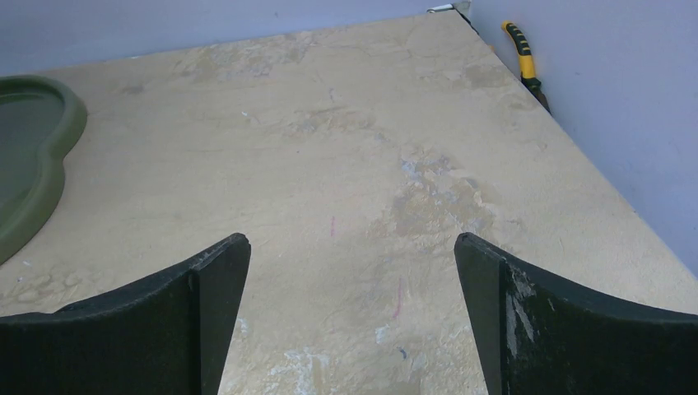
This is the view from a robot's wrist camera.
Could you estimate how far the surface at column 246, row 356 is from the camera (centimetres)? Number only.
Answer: 21.4
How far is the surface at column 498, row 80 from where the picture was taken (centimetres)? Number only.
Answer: 37.7
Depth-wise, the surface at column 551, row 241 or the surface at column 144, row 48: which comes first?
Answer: surface at column 551, row 241
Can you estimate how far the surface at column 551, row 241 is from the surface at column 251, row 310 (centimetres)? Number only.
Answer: 21.5
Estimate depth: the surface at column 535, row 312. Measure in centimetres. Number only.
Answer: 7.9
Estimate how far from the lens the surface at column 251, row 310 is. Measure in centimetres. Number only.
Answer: 23.1
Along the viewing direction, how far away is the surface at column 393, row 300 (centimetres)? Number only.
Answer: 23.4
